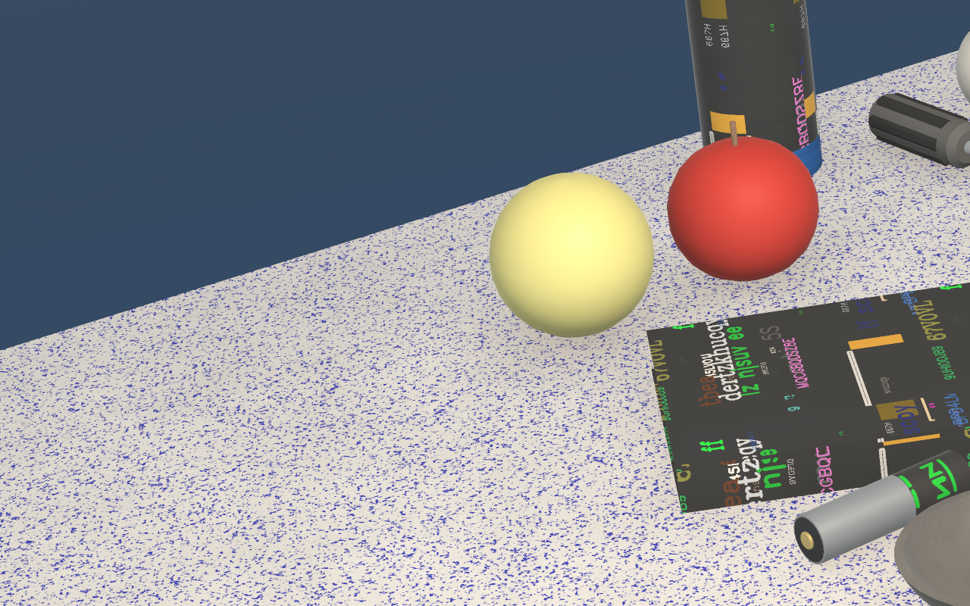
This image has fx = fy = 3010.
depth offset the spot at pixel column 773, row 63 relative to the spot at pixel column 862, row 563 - 11 inches
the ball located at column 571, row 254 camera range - 47 inches
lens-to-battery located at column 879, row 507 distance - 41 inches
